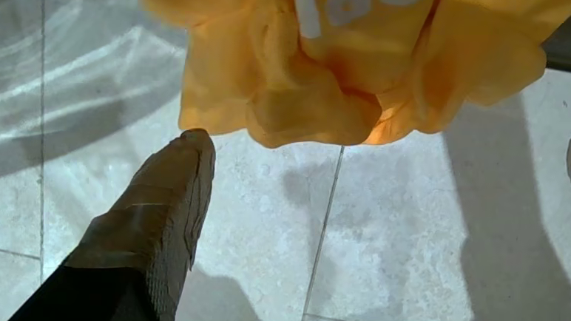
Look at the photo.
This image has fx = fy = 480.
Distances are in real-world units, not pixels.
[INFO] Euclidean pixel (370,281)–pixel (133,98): 35.7 cm
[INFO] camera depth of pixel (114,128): 58.5 cm
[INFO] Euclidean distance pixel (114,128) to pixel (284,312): 30.8 cm
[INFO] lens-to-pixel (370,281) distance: 59.4 cm
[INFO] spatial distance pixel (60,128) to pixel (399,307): 46.4 cm
